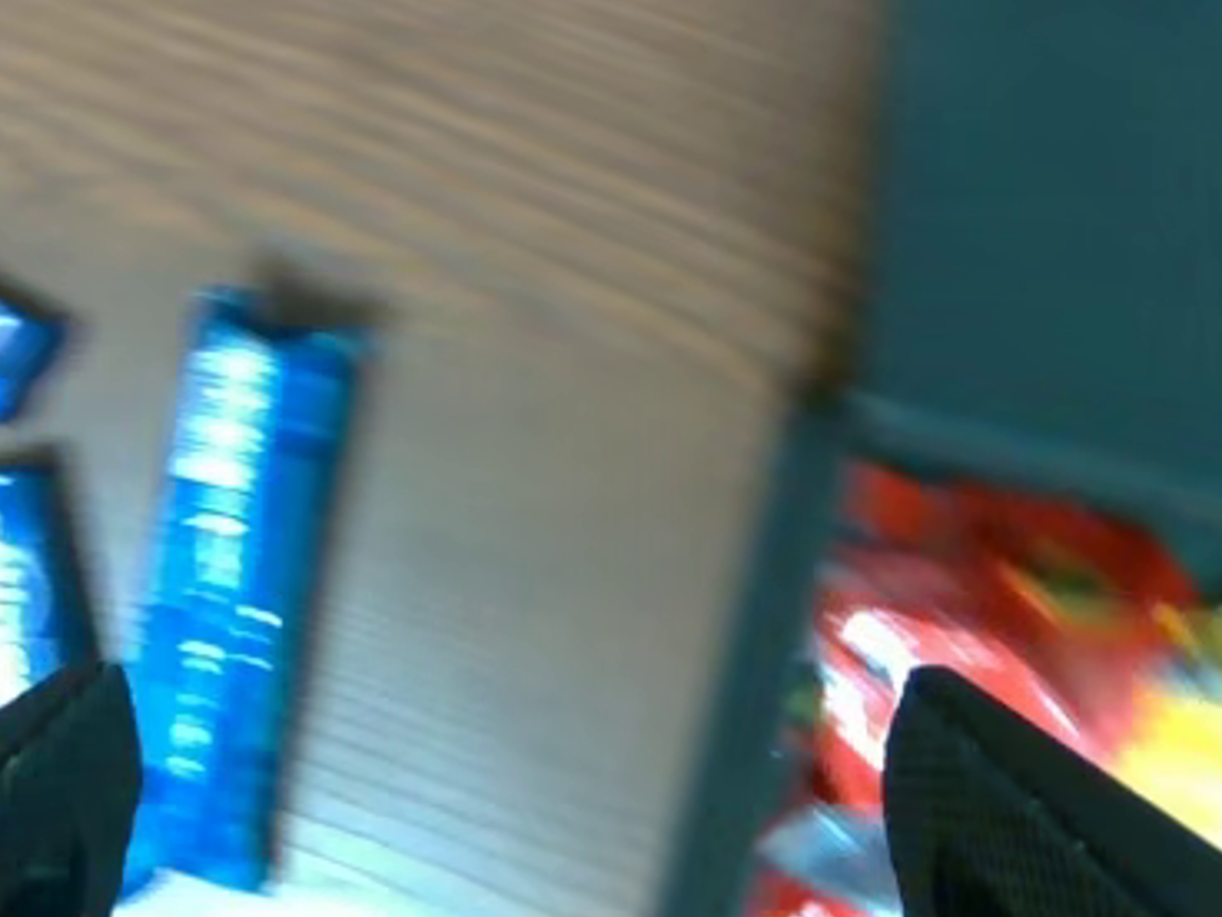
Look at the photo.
| length of the blue wrapper at (x=270, y=377) (mm) | 153 |
| the blue wrapper at (x=270, y=377)_width (mm) | 44 |
